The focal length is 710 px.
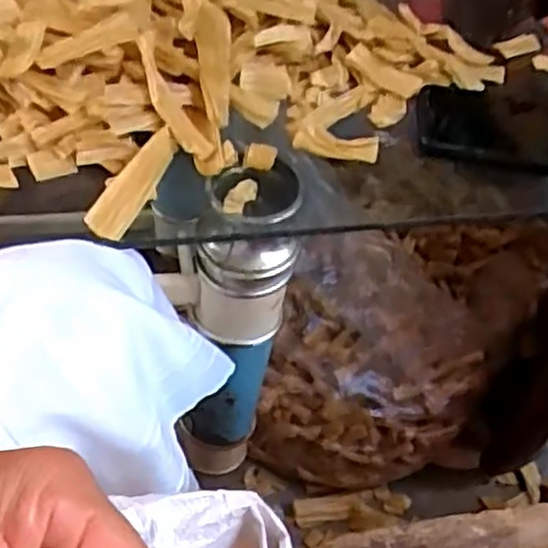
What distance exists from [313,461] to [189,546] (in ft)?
1.58

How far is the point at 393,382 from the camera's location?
30.71 inches

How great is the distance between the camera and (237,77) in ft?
1.91

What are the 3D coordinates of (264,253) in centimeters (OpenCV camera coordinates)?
(-0.9, -1.2, 53.8)

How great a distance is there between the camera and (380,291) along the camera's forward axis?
2.584 feet

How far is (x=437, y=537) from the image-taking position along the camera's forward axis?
0.39 m

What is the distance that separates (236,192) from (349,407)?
360mm

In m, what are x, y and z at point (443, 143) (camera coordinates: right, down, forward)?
(0.118, -0.088, 0.563)

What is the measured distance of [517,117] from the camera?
601 millimetres

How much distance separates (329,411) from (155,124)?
0.39 meters

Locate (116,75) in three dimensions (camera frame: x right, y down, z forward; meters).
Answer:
(-0.118, -0.141, 0.548)

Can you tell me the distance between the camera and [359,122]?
583mm

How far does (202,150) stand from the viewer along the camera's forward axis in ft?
1.74

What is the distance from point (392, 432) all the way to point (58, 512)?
630 mm

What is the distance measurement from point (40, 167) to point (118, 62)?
0.10m

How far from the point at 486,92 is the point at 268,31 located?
0.18m

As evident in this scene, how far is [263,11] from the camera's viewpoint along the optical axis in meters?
0.61

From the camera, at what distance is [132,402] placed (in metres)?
0.41
